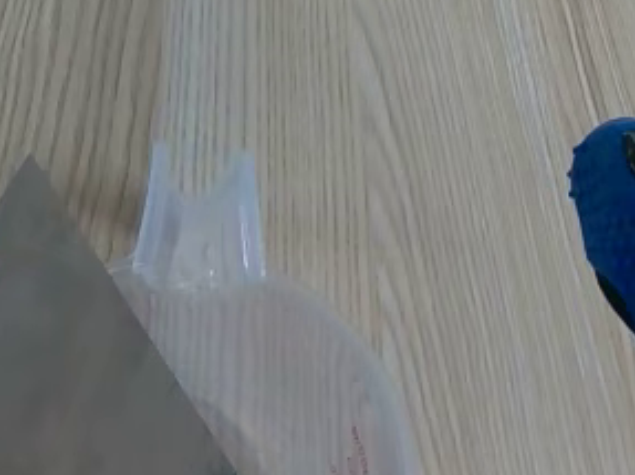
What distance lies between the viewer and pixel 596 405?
0.975 ft

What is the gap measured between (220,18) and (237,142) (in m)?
0.056

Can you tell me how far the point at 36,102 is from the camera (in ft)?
0.981

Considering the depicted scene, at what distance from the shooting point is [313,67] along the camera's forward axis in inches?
13.00

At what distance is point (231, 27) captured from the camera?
33.0cm

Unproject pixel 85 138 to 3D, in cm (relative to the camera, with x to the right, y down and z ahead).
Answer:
(-8.1, -3.5, 29.7)

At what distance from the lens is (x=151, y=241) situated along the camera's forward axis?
208mm

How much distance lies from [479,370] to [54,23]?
0.642 feet

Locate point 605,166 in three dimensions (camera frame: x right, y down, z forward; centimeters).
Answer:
(3.3, -0.8, 9.9)

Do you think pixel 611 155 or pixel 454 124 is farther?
pixel 454 124

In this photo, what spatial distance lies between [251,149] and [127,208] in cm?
5.0

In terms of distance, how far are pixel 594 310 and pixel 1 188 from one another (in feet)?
0.681

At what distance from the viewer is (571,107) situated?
0.348 m

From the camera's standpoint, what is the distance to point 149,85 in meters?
0.312

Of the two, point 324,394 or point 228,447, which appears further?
point 228,447

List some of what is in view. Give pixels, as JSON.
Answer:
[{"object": "grey metal strip", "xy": [80, 412]}]

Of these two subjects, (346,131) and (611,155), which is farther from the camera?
(346,131)

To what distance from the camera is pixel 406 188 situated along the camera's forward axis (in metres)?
0.316
